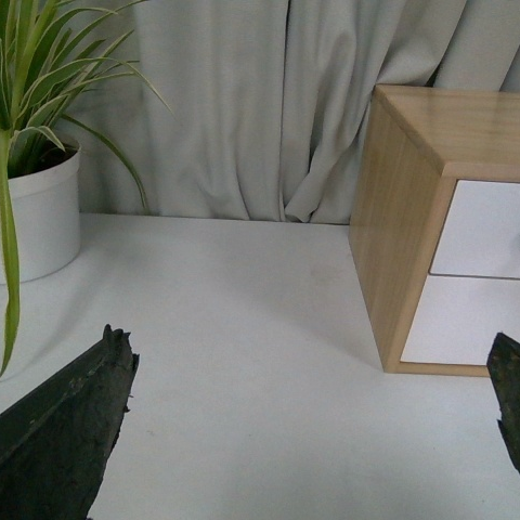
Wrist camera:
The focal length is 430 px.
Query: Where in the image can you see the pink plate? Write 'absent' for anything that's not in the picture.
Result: absent
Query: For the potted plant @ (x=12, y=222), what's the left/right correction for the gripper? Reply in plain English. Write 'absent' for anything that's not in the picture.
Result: 222mm to the left to line up with the potted plant @ (x=12, y=222).
